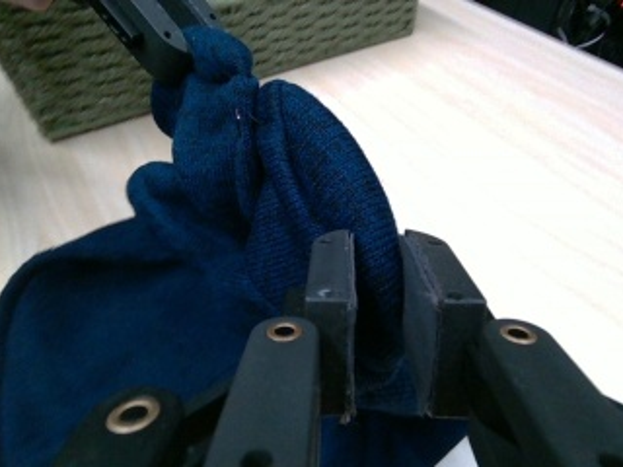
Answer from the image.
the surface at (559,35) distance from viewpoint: 134 cm
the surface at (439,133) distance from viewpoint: 34 cm
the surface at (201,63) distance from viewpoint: 16 cm
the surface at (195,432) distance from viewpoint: 6 cm
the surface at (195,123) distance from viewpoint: 16 cm
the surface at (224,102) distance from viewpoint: 15 cm
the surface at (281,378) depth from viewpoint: 6 cm
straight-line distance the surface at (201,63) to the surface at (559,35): 157 cm
